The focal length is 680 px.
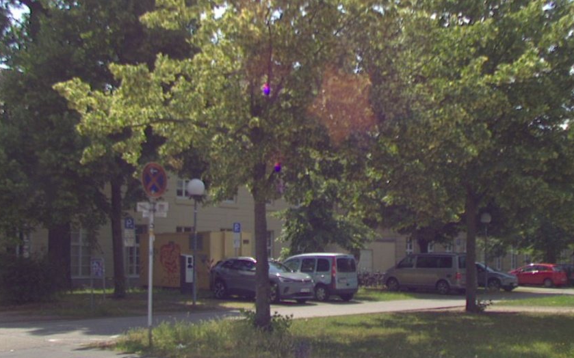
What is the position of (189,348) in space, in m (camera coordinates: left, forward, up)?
(1.49, 10.21, -2.52)

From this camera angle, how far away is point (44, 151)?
20.6m

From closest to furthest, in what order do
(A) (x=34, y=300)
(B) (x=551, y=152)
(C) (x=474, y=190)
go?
(B) (x=551, y=152) → (C) (x=474, y=190) → (A) (x=34, y=300)

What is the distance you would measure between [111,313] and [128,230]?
22.3 feet

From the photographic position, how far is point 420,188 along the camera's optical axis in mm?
11428

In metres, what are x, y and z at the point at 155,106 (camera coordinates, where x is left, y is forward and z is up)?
(2.44, 12.88, 1.30)

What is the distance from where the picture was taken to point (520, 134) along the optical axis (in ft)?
50.9

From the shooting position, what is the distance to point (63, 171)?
1974 cm

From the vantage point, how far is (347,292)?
26.0 m

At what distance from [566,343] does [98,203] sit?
51.6 ft

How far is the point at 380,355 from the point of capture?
32.4 ft

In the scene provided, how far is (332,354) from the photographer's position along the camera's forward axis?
1010cm

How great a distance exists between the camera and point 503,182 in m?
15.6

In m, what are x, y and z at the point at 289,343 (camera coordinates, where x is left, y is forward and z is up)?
(-0.03, 10.80, -2.59)

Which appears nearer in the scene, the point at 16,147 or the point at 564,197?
the point at 564,197

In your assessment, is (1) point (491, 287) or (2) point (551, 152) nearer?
(2) point (551, 152)

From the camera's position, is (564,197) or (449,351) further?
(564,197)

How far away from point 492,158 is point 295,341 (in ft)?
20.8

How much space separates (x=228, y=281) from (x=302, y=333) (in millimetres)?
12910

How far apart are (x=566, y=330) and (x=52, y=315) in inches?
555

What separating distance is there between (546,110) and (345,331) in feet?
18.7

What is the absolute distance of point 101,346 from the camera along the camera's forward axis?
11.1 meters

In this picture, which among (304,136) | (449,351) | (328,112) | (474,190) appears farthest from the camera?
(474,190)
